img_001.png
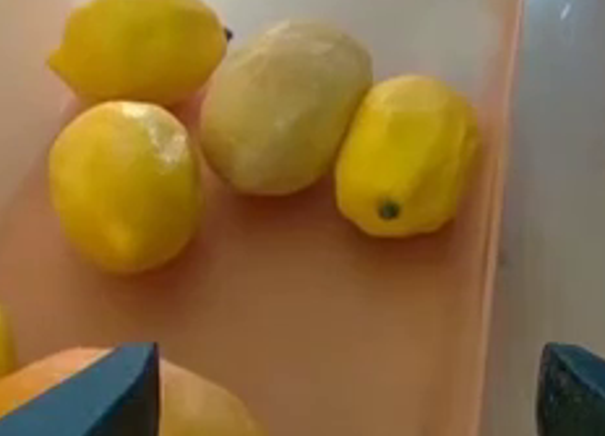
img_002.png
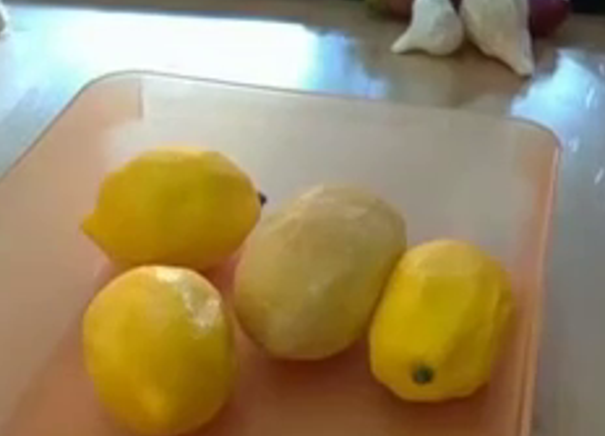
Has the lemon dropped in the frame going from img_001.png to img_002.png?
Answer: yes
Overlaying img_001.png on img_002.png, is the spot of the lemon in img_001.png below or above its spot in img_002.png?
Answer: above
